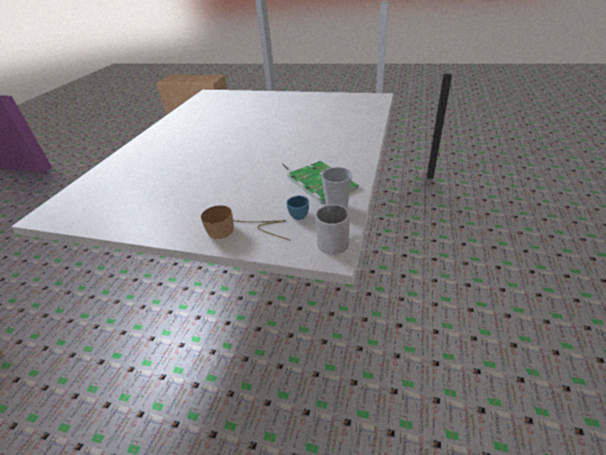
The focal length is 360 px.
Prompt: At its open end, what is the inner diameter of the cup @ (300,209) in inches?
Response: 2.1

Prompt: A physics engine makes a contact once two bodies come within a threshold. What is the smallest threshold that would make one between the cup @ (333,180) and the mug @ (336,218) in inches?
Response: 1.7

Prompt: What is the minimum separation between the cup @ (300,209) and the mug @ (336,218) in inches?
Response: 3.2

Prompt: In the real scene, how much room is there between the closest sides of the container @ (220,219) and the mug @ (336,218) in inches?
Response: 9.0

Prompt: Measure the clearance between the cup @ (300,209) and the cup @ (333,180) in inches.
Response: 1.8

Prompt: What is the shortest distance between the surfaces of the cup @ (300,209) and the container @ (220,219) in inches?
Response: 5.7

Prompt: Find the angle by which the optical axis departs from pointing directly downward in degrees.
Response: 52

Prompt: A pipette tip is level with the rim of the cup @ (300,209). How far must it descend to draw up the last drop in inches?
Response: 1.7

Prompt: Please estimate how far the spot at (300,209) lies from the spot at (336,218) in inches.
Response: 4.3

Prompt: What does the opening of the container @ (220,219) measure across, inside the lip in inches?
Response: 3.1

